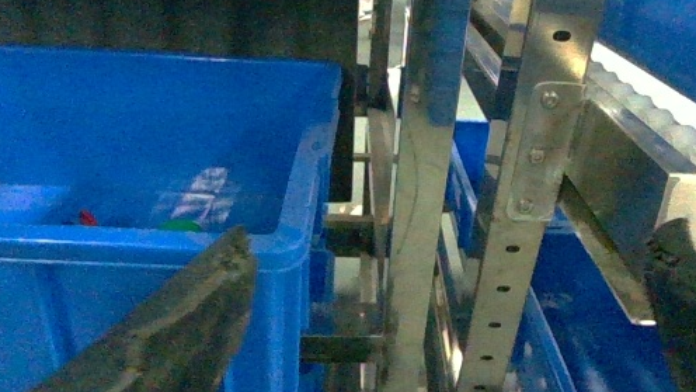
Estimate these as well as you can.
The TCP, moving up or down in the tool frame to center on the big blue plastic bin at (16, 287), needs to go 16.4 centimeters down.
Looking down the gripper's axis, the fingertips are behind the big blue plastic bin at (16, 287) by 14.0 centimeters.
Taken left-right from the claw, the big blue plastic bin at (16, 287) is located 22.2 centimeters to the left.
